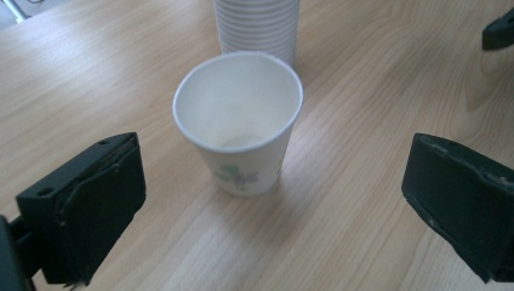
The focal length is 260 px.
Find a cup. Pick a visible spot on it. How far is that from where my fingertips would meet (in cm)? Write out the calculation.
Where the fingertips would meet: pixel (280, 150), depth ≈ 11.2 cm
Cup: pixel (257, 22), depth ≈ 20.0 cm
Ahead = object depth − fingertip depth = 20.0 − 11.2 = 8.8 cm
Right of the fingertips ≈ -0.9 cm
Down from the fingertips ≈ -9.6 cm
Total distance = √(ahead² + right² + down²) = √(8.8² + (-0.9)² + (-9.6)²) = 13.1 cm
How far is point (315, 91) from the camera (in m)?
0.255
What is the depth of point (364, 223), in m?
0.183
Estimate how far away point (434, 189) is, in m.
0.075
